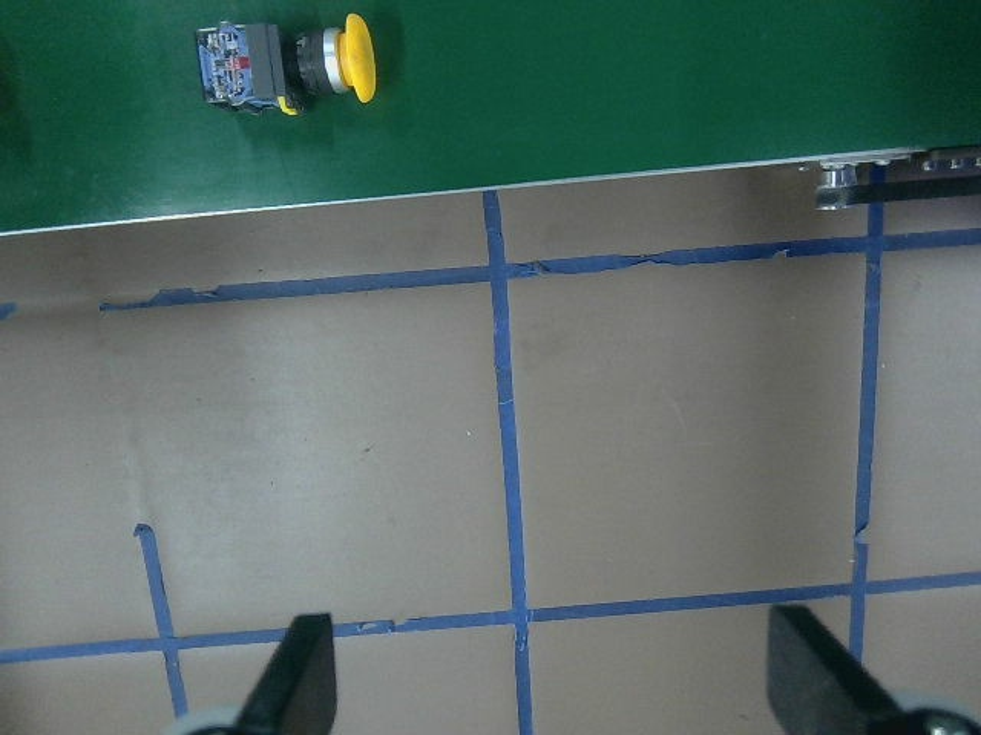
How far do you have to raise or lower the gripper, in its own frame, to point straight at the yellow button located at (284,63)? Answer: up 0.181m
What's the along-axis gap between the gripper tips and the yellow button located at (284,63)? Answer: 0.198m
lateral offset of the yellow button located at (284,63) from the gripper fingers? Answer: left 0.112m
